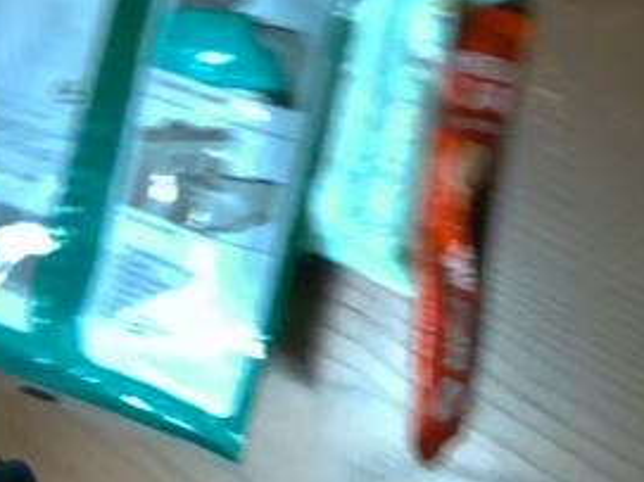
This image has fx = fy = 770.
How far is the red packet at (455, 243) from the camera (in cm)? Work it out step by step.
Actual size ≈ 15.0 cm
Endpoints: (421, 456), (494, 8)
Size in the image = √((494 - 421)² + (456 - 8)²) = 454 px
Depth = focal length × actual size / size in the image = 770 × 15.0 / 454 = 25.4 cm
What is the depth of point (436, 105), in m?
0.240
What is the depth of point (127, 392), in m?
0.275
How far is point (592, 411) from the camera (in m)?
0.274
